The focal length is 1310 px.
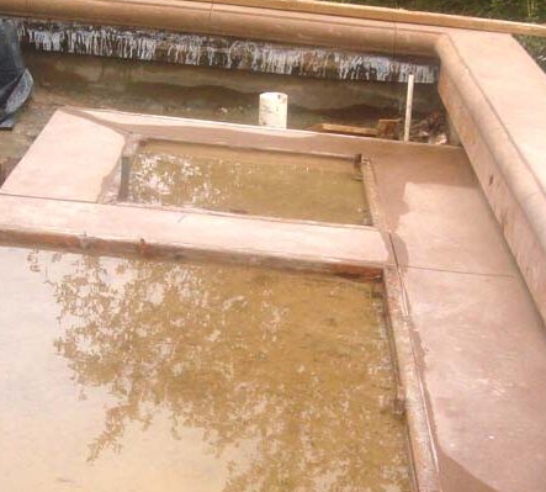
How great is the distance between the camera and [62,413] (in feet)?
11.5

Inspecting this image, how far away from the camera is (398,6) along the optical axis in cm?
1288

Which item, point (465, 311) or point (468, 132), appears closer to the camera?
point (465, 311)

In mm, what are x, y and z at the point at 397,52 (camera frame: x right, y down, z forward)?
(723, -1127, 7770)

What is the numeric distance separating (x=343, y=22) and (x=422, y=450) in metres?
4.80

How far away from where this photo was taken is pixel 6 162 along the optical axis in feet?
20.1

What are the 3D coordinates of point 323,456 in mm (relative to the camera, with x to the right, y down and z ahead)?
(133, 554, 3437)

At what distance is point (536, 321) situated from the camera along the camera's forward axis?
14.3ft

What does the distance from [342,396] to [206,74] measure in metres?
4.53

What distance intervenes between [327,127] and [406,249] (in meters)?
2.56

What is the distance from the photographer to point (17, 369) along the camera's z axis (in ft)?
12.2

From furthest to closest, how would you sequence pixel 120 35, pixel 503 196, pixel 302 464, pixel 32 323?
pixel 120 35 → pixel 503 196 → pixel 32 323 → pixel 302 464

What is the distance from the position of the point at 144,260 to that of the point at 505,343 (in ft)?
4.24

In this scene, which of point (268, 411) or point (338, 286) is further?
point (338, 286)

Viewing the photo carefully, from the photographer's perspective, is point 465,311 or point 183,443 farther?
point 465,311

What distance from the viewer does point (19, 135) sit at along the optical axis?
7.02m

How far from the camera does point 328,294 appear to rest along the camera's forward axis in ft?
14.8

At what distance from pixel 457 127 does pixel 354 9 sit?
6.62 ft

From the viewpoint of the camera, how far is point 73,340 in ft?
12.9

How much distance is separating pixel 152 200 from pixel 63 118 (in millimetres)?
1062

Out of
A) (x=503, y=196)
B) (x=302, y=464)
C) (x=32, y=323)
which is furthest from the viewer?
(x=503, y=196)

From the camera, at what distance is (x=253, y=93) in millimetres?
8025

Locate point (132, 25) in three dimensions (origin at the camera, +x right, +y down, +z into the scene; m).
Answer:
(-0.84, -1.31, 7.83)
